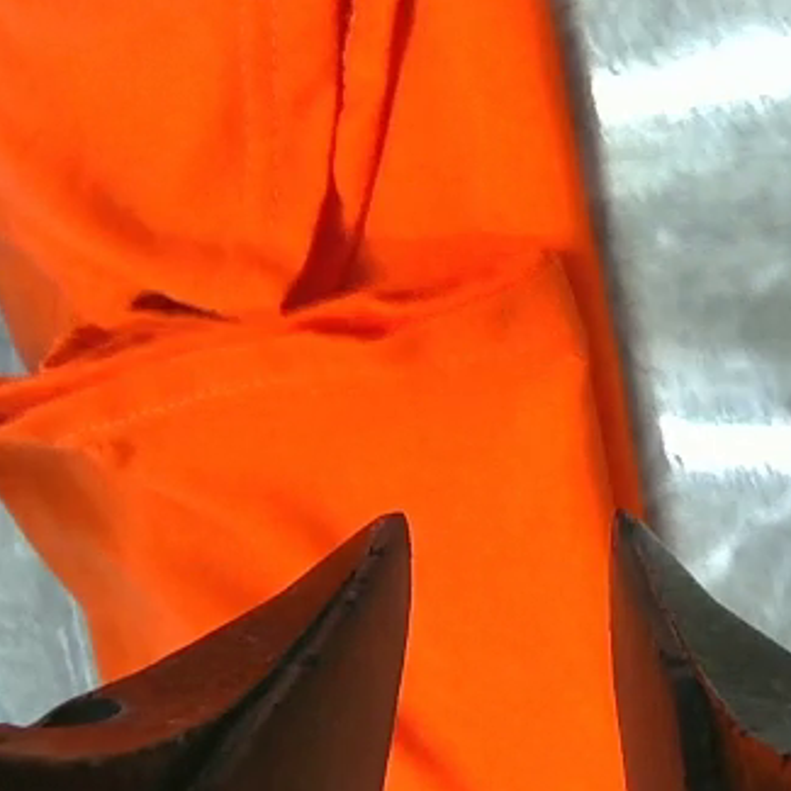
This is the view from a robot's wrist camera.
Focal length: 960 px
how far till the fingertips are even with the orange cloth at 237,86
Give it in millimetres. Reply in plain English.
The forward distance from the fingertips along the gripper's pointing direction to the orange cloth at 237,86 is 96 mm.

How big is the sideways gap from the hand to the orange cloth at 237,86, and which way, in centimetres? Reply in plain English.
The arm's lateral step to align the jaws with the orange cloth at 237,86 is 5.8 cm left.

